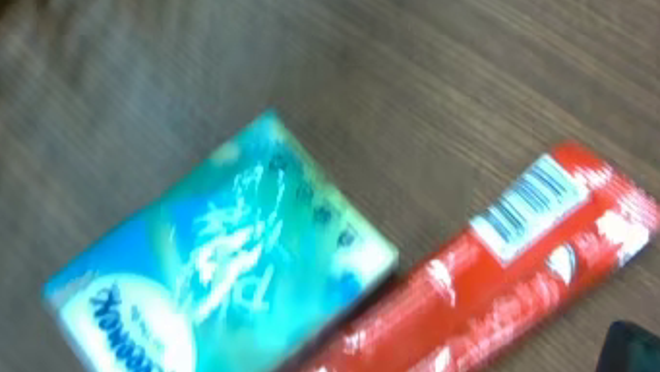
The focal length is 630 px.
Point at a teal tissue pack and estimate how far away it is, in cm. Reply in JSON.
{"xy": [231, 270], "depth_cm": 14.9}
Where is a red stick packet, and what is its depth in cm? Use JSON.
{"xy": [540, 248], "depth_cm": 16.5}
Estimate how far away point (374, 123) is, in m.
0.19
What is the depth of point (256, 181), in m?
0.15
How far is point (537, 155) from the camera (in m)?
0.18
